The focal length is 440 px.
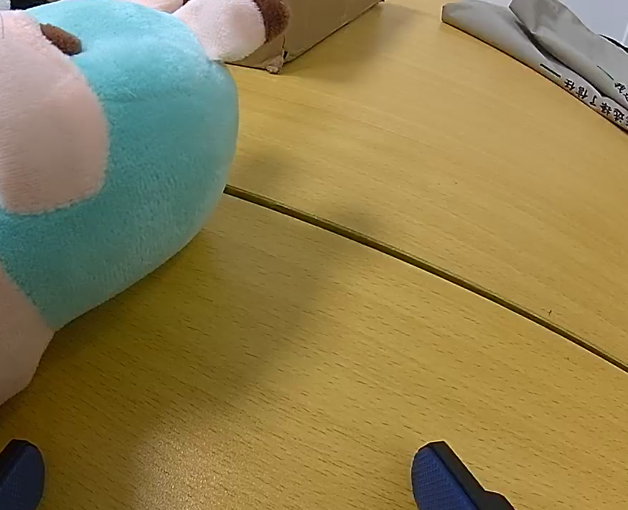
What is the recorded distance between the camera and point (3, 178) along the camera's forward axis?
72 mm

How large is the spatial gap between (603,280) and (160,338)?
0.213m

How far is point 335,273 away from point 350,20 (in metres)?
0.334

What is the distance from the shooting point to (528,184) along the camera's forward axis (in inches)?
9.45

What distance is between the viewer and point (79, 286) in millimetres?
98

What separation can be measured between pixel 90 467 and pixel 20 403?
0.110 feet

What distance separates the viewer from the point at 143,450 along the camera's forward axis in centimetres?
10.8

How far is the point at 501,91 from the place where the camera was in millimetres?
348

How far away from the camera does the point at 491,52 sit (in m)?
0.445

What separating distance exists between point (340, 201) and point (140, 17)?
0.387ft

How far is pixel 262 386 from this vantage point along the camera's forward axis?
12.9 centimetres

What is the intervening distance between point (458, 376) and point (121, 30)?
0.146 m

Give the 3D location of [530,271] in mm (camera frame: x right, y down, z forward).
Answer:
(101, 4, 187)

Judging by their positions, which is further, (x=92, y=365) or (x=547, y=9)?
(x=547, y=9)

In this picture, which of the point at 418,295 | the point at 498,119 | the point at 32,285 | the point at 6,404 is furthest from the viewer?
the point at 498,119

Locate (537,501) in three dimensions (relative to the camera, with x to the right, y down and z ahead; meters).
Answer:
(0.077, 0.074, 0.114)

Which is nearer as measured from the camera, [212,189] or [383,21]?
[212,189]

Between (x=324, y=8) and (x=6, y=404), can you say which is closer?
(x=6, y=404)

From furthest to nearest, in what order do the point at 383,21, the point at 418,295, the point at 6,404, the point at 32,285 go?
the point at 383,21 → the point at 418,295 → the point at 6,404 → the point at 32,285

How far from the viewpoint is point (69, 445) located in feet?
0.343

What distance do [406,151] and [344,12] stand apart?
21.3 centimetres

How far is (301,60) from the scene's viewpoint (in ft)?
1.028

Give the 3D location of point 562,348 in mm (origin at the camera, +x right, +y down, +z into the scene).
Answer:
(104, 34, 159)
